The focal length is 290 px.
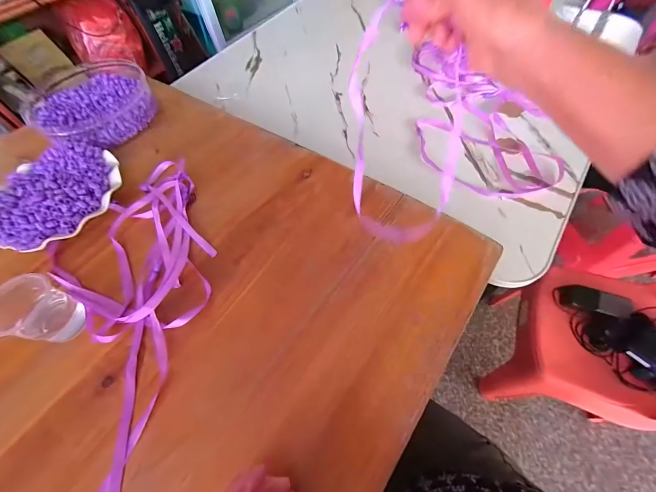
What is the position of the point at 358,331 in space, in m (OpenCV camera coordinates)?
(0.034, 0.093, 0.315)

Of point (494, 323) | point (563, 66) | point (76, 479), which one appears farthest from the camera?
point (494, 323)

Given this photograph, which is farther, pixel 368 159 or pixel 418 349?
pixel 368 159

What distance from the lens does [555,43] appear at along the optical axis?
0.624 feet

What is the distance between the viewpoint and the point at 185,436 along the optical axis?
27.3 cm

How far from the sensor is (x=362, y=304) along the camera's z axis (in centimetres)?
32.8

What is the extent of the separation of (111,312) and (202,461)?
195 millimetres

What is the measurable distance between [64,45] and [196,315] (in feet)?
5.481

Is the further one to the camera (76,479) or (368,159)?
(368,159)

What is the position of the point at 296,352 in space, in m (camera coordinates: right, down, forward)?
(-0.032, 0.112, 0.301)

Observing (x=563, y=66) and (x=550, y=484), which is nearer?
(x=563, y=66)

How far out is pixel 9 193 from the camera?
0.421m

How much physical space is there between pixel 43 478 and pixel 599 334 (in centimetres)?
99.5

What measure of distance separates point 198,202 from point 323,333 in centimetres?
26.2

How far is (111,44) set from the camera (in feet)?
3.734

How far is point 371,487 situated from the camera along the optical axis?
0.817ft

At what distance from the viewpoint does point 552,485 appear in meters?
0.796

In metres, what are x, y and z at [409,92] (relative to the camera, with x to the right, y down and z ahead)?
(0.163, -0.305, 0.575)

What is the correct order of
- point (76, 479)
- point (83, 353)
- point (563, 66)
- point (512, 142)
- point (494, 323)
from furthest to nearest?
1. point (494, 323)
2. point (512, 142)
3. point (83, 353)
4. point (76, 479)
5. point (563, 66)

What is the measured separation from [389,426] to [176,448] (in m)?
0.201

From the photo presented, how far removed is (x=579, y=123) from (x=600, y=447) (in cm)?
108.0

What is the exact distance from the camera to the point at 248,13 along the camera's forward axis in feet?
5.078

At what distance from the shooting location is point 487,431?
2.847 feet
